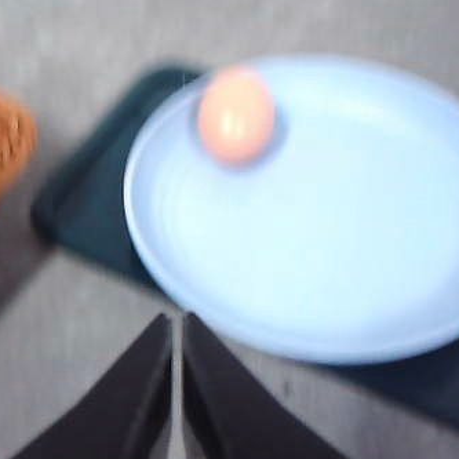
In camera coordinates, the light-blue plate at (372,239) has a depth of 323 mm.
The width of the pinkish-brown egg at (237,110) is 41 mm.
The range from the camera to the pinkish-brown egg at (237,110) is 340 mm.
